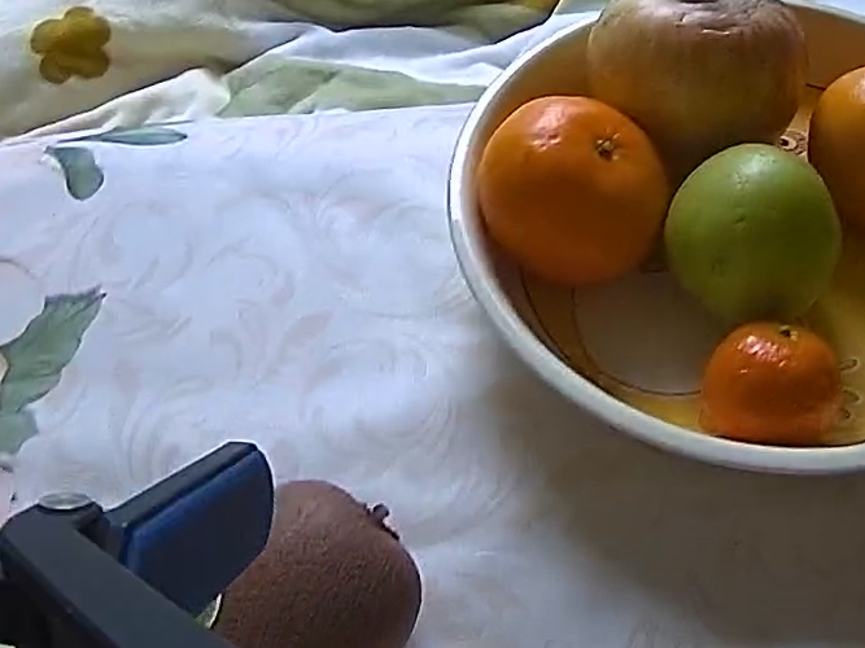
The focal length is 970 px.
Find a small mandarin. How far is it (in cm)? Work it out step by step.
Location: (770, 382)
Edge pixels: (701, 374), (848, 393)
Size in pixels = √((848 − 701)² + (393 − 374)²) = 148 px
True size ≈ 3.9 cm
Distance from the camera = focal length × true size / size in pixels = 970 × 3.9 / 148 = 25.6 cm
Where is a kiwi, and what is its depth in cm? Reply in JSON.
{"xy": [320, 603], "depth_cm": 19.7}
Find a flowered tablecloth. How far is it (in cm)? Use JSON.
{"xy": [217, 285], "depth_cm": 30.1}
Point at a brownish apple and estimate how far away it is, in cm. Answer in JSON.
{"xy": [697, 71], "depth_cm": 28.4}
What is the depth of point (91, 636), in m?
0.07
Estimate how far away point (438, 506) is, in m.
0.25
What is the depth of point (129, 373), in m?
0.28
